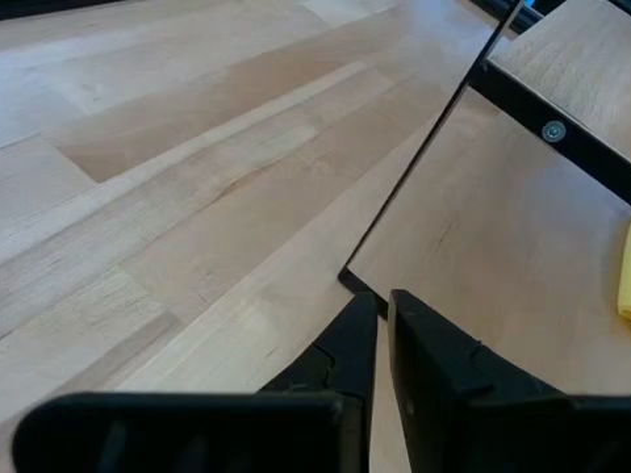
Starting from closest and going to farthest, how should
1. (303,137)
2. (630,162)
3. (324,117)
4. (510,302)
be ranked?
(630,162) < (510,302) < (303,137) < (324,117)

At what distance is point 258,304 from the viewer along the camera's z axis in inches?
8.97

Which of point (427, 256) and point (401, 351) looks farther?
point (427, 256)

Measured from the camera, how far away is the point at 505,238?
0.327 meters

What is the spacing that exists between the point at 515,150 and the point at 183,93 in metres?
0.307

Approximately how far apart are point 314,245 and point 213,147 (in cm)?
9.5

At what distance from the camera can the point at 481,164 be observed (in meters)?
0.377

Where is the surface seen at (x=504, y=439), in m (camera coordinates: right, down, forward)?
(0.020, 0.021, 0.043)

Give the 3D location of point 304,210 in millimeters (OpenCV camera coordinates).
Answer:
(-7, -16, 277)

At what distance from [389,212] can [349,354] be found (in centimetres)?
24.0

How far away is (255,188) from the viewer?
0.275 m

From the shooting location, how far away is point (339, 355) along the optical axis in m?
0.069

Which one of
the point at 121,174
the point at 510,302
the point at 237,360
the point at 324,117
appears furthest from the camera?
the point at 324,117

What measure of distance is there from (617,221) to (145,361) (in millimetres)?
429

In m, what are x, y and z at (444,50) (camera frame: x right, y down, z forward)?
(0.155, -0.221, 0.500)

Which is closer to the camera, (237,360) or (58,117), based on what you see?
(237,360)

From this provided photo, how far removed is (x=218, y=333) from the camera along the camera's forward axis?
0.693 ft

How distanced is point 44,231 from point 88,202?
1.04 inches

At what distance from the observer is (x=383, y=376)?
8.89 inches

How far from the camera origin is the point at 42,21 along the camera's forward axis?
0.998 ft

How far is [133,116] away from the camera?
0.279 m

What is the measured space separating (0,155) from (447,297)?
0.268 m

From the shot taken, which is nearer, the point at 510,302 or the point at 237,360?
the point at 237,360
